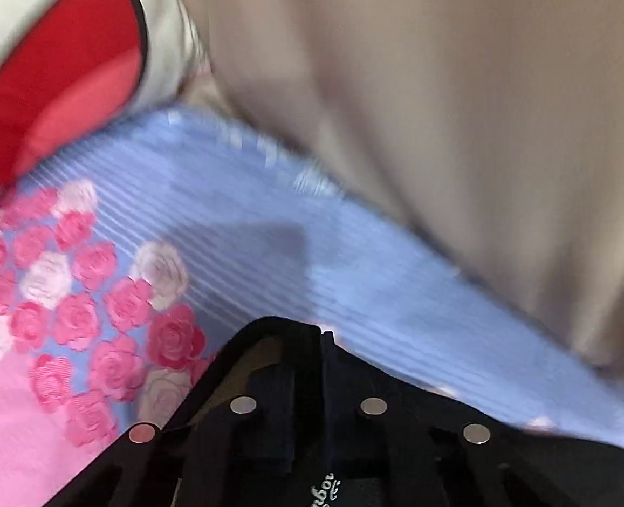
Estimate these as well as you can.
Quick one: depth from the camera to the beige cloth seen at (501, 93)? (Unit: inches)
About 4.0 in.

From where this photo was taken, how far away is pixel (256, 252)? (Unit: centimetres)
About 19.8 cm.

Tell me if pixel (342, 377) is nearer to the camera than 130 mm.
Yes.

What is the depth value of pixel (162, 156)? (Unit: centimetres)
About 21.3 cm.

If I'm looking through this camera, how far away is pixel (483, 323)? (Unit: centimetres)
About 21.3 cm.

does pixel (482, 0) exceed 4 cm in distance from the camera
Yes.

